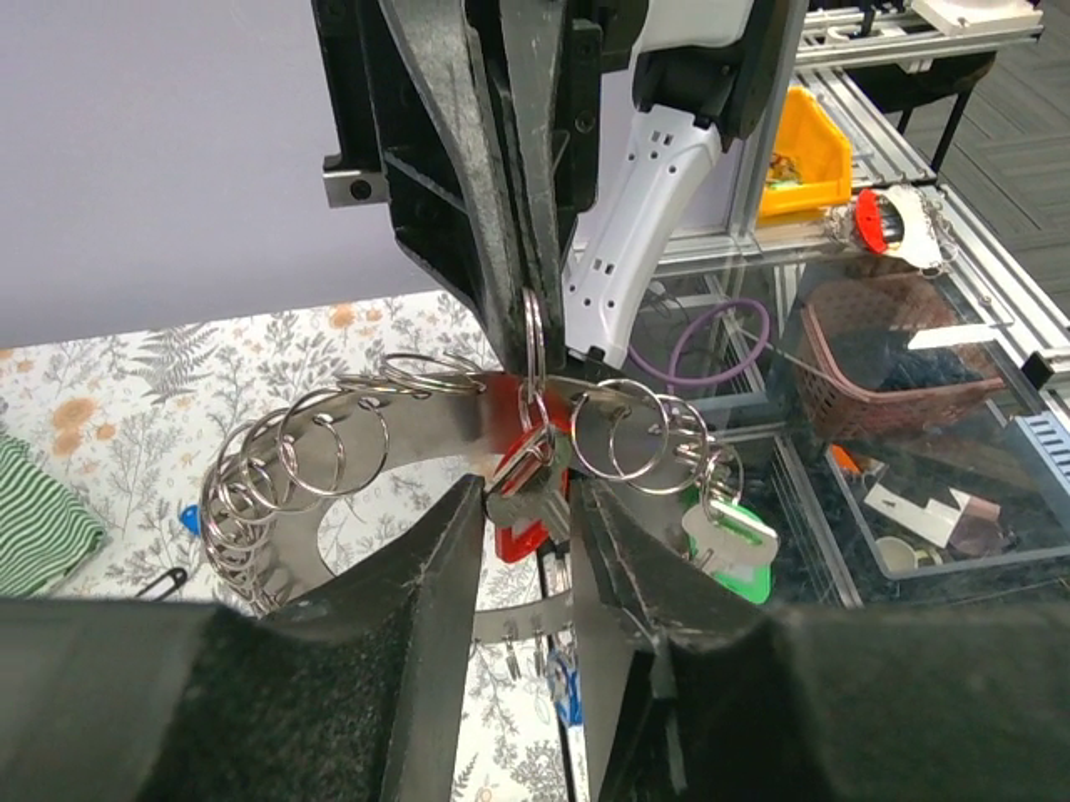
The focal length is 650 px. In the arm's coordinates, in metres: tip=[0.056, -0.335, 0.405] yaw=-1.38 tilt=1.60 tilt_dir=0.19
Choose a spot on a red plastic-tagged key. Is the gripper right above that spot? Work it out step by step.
Red plastic-tagged key: at (517, 468)
Going straight down, the gripper lands at: (522, 491)
Error right in the picture ≈ -0.001 m
Error up in the picture ≈ -0.001 m
Picture right, in the arm's axes = (cos(yaw), sin(yaw)) = (cos(-1.38), sin(-1.38)) = (0.190, -0.982)
Picture up, in the arm's axes = (-sin(yaw), cos(yaw)) = (0.982, 0.190)
Move = error right * picture right + error up * picture up = -0.001 * (0.190, -0.982) + (-0.001) * (0.982, 0.190) = (-0.001, 0.001) m
New position = tip + move = (0.056, -0.335) + (-0.001, 0.001) = (0.055, -0.334) m
Distance to move = sqrt((-0.001)^2 + 0.001^2) = 0.001 m
Lined up (within 0.02 m)? 0.001 < 0.02, so yes
